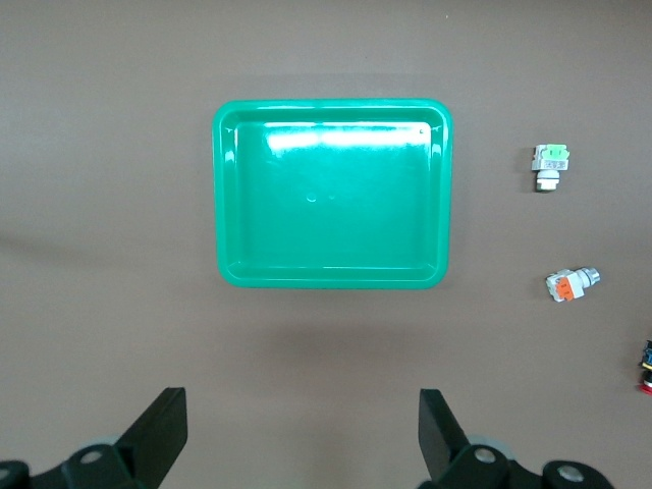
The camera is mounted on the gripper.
**How much should the claw move across and up or down to aim at the green tray located at (333, 187) (cm)? A rough figure will do.**
2 cm to the right and 11 cm up should do it.

**how far forward along the gripper's pointing direction is the green tray located at (333, 187) relative to the finger tips
(in cm) A rough figure will do.**
Looks like 43 cm.

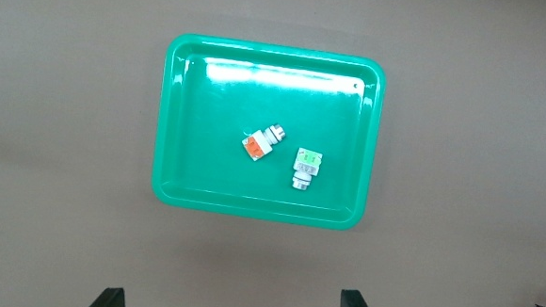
**How much should the claw move across and up or down to aim at the green tray located at (228, 88) (cm)? A rough figure will do.**
4 cm to the left and 14 cm up should do it.

**how far forward along the gripper's pointing direction is the green tray located at (228, 88) relative to the finger tips
(in cm) A rough figure will do.**
Looks like 43 cm.

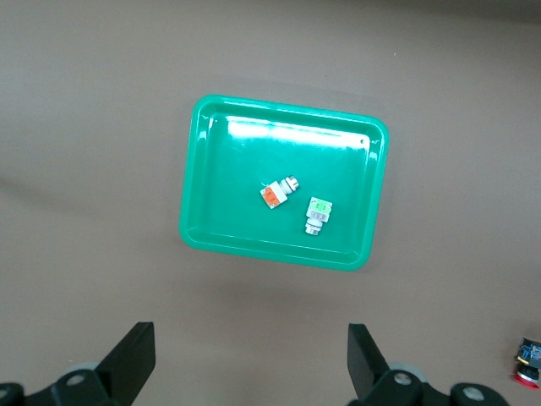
**How much should the claw move across and up or down to aim at the green tray located at (247, 144) (cm)? A rough figure will do.**
4 cm to the left and 14 cm up should do it.

**how far forward along the gripper's pointing direction is the green tray located at (247, 144) relative to the finger tips
(in cm) A rough figure will do.**
Looks like 43 cm.

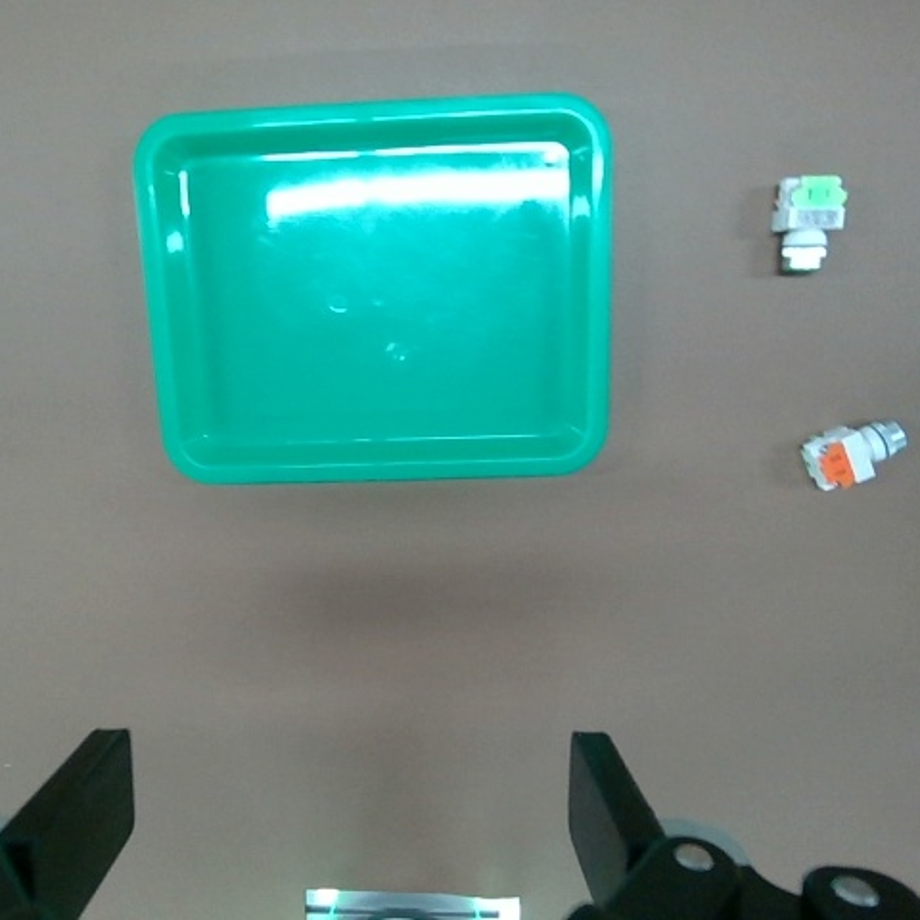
**how far forward along the gripper's pointing direction is the green tray located at (380, 286) relative to the finger tips
(in cm) A rough figure will do.**
Looks like 41 cm.

